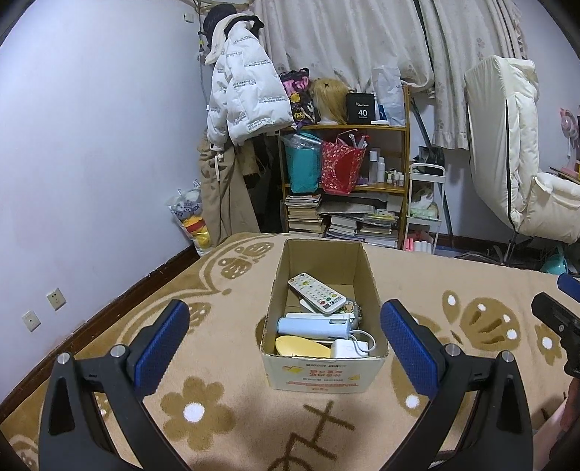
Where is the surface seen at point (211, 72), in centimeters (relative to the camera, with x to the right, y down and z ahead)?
(-55.6, -116.7, 126.5)

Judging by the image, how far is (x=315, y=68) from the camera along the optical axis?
1.04m

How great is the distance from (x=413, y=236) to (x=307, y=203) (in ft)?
2.13

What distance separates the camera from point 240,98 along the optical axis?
31.44 inches

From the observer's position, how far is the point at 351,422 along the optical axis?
0.21 m

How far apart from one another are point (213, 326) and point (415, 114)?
1404mm

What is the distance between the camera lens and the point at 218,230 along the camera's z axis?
4.130 ft

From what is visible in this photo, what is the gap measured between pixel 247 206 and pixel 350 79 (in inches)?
36.78

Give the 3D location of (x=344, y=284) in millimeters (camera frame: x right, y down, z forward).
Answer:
(113, 102, 460)

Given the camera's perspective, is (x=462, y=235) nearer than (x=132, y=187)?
No

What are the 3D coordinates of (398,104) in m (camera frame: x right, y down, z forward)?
(0.527, -0.629, 0.883)

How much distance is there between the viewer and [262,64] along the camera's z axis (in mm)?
807

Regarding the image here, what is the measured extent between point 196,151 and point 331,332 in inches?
54.91

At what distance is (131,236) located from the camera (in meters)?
1.00

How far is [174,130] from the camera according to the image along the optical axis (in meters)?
1.14

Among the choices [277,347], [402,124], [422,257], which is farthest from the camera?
[402,124]

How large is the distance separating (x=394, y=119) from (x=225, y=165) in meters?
0.90

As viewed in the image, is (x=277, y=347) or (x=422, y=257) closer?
(x=277, y=347)

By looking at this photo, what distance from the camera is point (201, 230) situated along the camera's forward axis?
49.15 inches

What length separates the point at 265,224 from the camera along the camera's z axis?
55.93 inches

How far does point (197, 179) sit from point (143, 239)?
51.8cm

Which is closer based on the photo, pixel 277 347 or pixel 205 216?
pixel 277 347

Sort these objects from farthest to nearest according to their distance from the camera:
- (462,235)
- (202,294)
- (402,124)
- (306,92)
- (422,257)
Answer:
(462,235) > (306,92) > (402,124) > (422,257) > (202,294)
